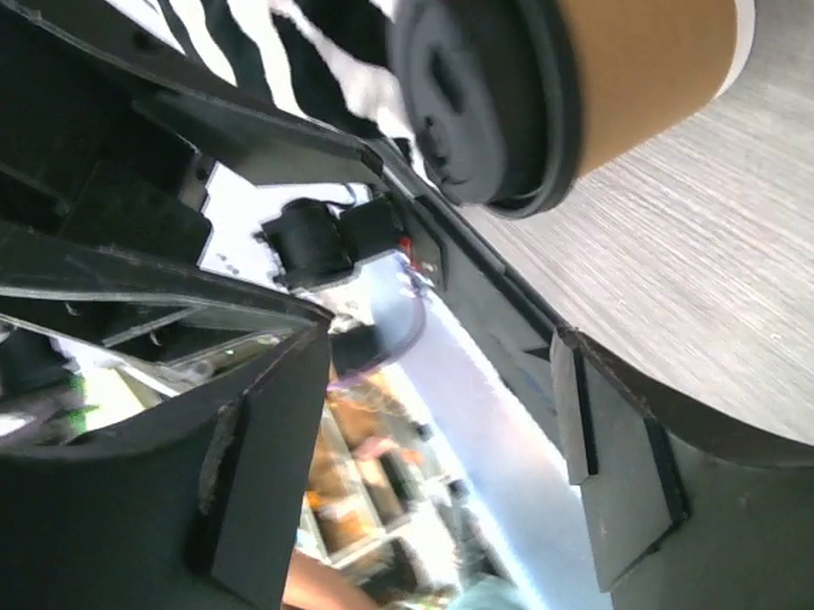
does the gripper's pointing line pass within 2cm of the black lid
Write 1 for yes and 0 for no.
0
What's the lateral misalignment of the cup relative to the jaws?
right by 2.6cm
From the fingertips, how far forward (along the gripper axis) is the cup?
5.1cm
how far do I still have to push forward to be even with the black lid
5.1cm
